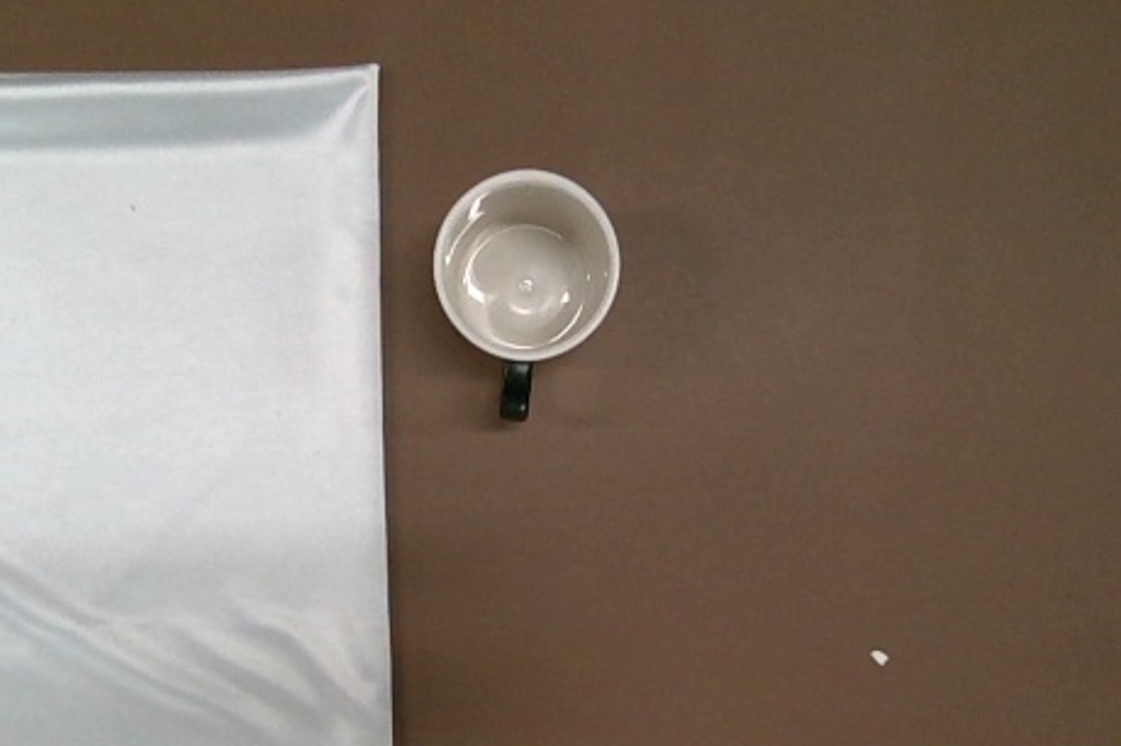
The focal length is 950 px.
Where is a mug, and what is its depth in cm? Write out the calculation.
Pixel: (527, 281)
Edge pixels: (466, 337), (587, 193)
Size in pixels = sqrt((587 - 466)^2 + (337 - 193)^2) = 188 px
True size ≈ 10.5 cm
Distance from the camera = focal length * true size / size in pixels = 950 * 10.5 / 188 = 53.1 cm
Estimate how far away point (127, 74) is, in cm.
55.9
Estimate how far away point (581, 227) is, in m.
0.544
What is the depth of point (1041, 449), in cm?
56.6
